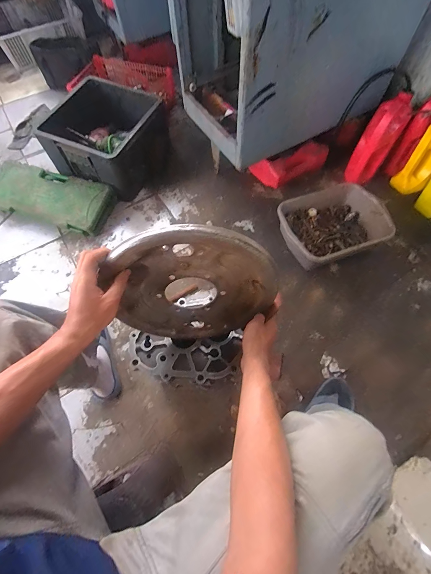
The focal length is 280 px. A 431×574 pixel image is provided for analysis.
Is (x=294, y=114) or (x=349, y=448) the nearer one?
(x=349, y=448)

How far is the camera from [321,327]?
891mm

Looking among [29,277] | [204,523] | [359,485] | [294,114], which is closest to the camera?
[359,485]

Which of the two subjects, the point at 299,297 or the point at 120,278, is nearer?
the point at 120,278

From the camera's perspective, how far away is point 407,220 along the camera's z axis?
1.027 m

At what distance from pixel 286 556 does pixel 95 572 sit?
8.37 inches

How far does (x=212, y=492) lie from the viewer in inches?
14.13

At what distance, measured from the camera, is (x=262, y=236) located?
105.7 centimetres

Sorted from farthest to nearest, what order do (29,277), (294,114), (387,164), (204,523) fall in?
(387,164) > (29,277) > (294,114) > (204,523)

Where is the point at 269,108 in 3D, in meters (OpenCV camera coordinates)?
(0.157, -0.522, 0.803)

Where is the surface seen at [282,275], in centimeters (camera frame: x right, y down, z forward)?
(23.5, -4.0, 96.5)

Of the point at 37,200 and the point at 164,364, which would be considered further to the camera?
the point at 37,200

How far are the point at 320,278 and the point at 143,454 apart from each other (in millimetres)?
771

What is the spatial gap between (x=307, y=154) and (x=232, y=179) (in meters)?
0.320

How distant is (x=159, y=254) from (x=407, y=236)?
99.5 cm

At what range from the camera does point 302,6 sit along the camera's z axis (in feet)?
2.017

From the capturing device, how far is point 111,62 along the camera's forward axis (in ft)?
4.551

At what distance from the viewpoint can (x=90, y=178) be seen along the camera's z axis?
3.620ft

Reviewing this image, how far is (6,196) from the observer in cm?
106.2

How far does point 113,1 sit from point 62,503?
1.880 meters

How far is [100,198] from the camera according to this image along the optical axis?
3.407ft

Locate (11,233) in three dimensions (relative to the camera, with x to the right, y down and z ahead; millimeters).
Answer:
(-786, -205, 1062)

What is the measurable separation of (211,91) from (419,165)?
2.721 feet
